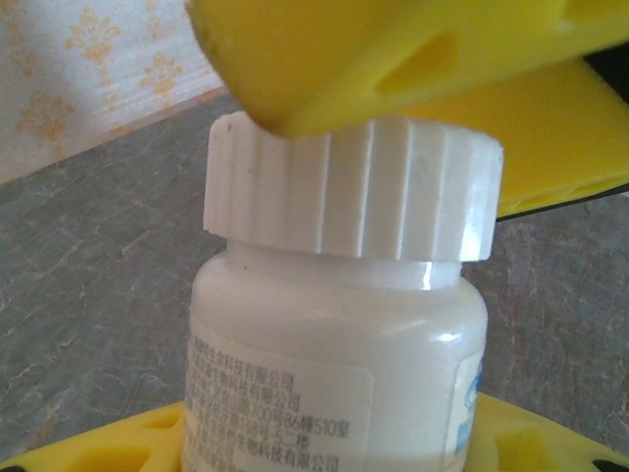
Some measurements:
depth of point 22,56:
15.8 inches.
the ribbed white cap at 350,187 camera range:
2.1 inches.
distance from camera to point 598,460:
2.5 inches.
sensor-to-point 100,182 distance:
17.3 inches.
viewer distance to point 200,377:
2.4 inches.
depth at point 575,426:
12.3 inches.
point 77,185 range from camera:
17.0 inches.
